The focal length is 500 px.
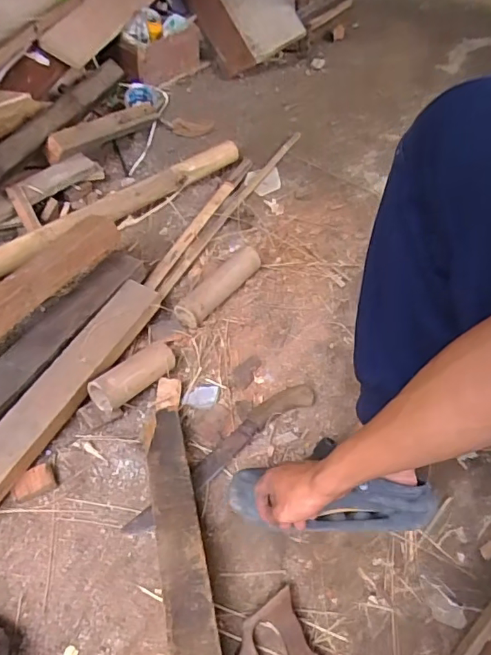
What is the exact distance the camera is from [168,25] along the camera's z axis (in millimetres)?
1199

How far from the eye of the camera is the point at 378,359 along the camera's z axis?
1.786ft

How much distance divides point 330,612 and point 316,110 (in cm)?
114.0

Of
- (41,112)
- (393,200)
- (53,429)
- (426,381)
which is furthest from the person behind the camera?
(41,112)

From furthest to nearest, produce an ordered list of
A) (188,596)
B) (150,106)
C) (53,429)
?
(150,106) > (53,429) > (188,596)

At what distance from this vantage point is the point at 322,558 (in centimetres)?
66.5

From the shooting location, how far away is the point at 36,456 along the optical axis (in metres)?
0.697

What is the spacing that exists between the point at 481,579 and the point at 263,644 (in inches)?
12.53

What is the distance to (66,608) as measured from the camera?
1.944 ft

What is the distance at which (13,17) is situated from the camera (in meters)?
1.085

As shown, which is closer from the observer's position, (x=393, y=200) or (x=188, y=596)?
(x=393, y=200)

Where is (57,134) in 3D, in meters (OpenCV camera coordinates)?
(-0.347, -0.347, 0.979)

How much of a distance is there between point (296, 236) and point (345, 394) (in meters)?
0.363

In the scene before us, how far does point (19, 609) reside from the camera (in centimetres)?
58.5

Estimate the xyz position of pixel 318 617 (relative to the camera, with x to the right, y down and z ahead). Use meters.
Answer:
(0.096, 0.378, 0.608)

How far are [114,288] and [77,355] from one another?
140 mm

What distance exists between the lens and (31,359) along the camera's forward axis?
72.8 centimetres

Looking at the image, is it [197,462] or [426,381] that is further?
[197,462]

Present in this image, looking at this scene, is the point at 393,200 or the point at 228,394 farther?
the point at 228,394

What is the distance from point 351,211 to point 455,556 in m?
0.719

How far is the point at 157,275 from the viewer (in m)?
0.905

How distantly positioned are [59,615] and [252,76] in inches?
50.57

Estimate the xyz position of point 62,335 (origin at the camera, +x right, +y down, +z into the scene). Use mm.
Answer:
(-273, 17, 757)
